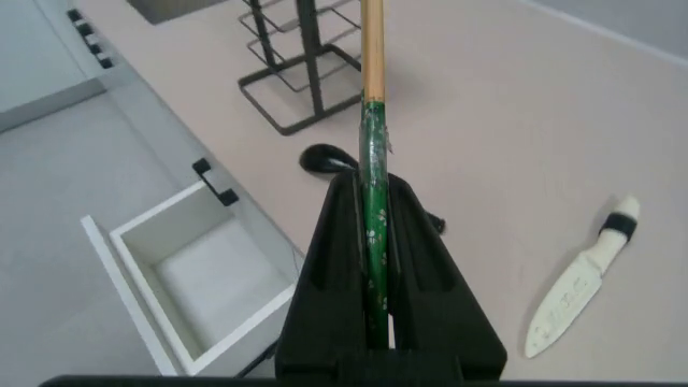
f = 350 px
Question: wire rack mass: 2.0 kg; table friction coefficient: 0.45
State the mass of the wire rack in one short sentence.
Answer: The wire rack has a mass of 2.0 kg.

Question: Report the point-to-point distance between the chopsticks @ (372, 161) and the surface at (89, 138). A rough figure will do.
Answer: The actual distance between the chopsticks @ (372, 161) and the surface at (89, 138) is close to 1771mm.

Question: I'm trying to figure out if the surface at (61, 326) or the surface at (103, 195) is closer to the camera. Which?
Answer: In the depth comparison of the surface at (61, 326) and the surface at (103, 195), the closer one is the surface at (61, 326).

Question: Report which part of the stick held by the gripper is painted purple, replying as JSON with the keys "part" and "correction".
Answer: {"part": null, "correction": "No part of the stick is purple; its lower part is green and its upper part is bare wood colour."}

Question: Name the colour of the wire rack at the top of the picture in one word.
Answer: Black

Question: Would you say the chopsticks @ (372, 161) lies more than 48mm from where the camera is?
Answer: yes

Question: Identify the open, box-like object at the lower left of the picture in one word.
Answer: Drawer

